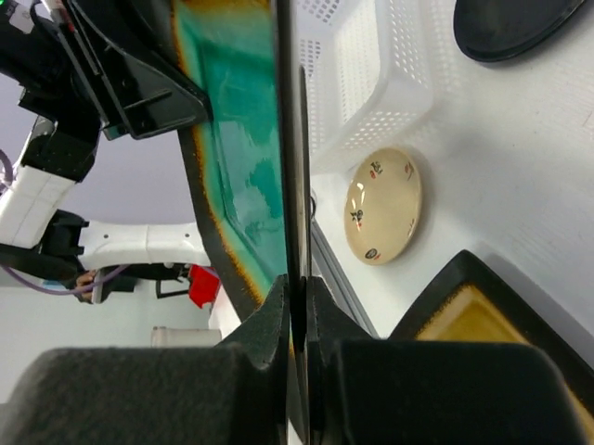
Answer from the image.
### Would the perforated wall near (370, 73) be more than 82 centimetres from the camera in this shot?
No

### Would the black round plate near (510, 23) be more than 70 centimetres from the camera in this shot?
No

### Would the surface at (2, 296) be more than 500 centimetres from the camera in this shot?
No

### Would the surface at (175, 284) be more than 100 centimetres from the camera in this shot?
Yes

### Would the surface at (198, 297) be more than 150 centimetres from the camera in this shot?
No

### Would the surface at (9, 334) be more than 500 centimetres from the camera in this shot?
No

